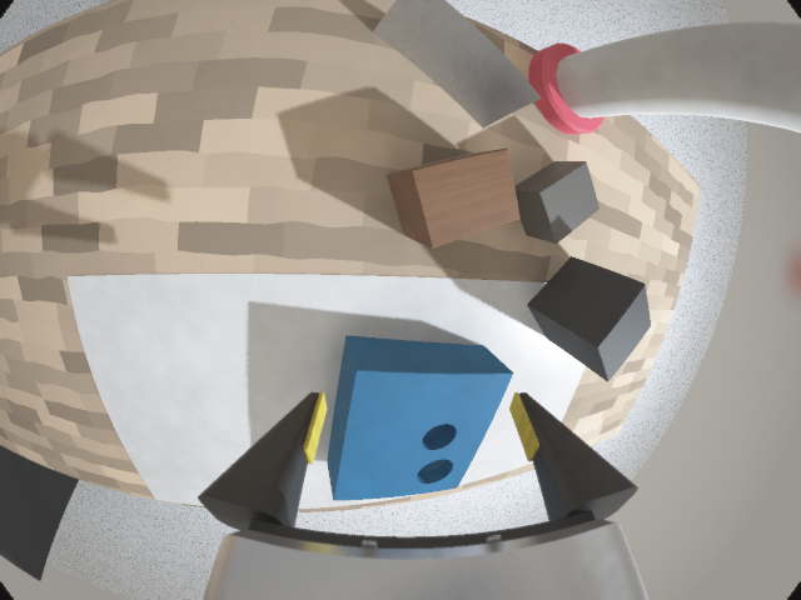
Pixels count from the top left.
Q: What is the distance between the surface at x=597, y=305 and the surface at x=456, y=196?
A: 15 cm
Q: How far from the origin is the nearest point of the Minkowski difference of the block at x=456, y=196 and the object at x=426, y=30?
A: 3 cm
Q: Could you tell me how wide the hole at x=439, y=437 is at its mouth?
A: 3 cm
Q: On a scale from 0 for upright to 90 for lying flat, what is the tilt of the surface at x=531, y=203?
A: 0 deg
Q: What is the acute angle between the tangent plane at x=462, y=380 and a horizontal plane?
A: 1 deg
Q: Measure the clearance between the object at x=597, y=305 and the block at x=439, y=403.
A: 6 cm
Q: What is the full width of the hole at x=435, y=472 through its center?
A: 4 cm
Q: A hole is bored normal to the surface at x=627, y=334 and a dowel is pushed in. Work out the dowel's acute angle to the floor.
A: 90 deg
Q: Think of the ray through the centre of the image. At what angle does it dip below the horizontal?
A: 64 deg
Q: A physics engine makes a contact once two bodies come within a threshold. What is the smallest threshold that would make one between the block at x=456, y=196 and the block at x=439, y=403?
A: 8 cm
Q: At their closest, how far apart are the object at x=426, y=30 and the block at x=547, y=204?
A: 5 cm
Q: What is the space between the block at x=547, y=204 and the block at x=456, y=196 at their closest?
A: 3 cm
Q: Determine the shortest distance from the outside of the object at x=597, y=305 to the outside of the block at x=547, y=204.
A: 5 cm
